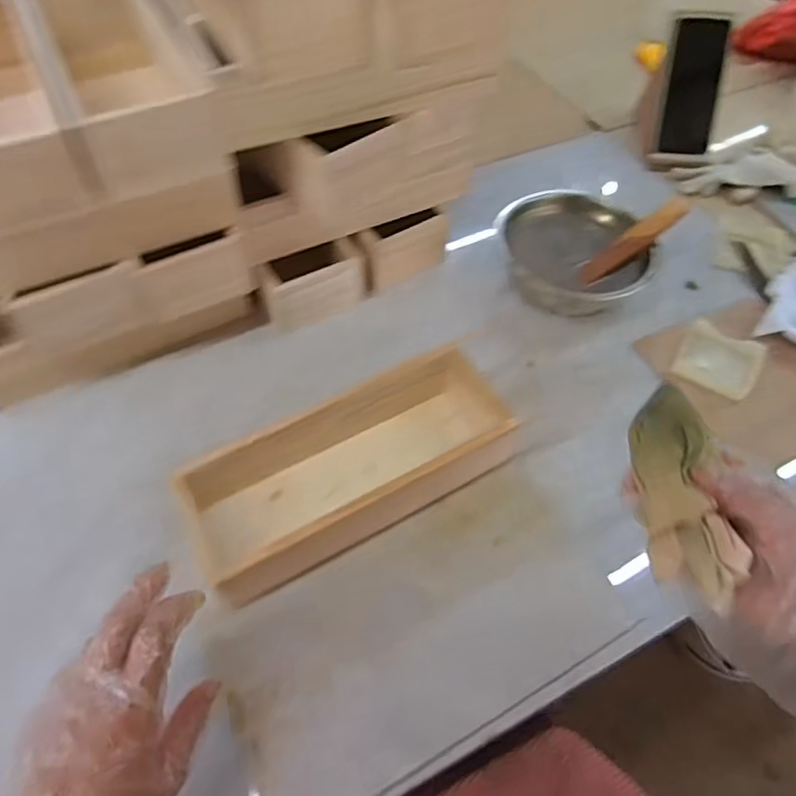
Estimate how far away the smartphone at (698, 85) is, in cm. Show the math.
Opposite edges: (703, 16), (680, 155)
Real span across the line of sight ≈ 18.8 cm
Apparent span = √((703 - 680)² + (155 - 16)²) = 141 px
Focal length ≈ 600 px
Depth = focal length × real span / apparent span = 600 × 18.8 / 141 = 80.0 cm
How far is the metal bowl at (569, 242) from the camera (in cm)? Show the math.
Opposite edges: (503, 245), (657, 246)
Real span across the line of sight ≈ 17.2 cm
Apparent span = √((657 - 503)² + (246 - 245)²) = 154 px
Depth = focal length × real span / apparent span = 600 × 17.2 / 154 = 67.0 cm
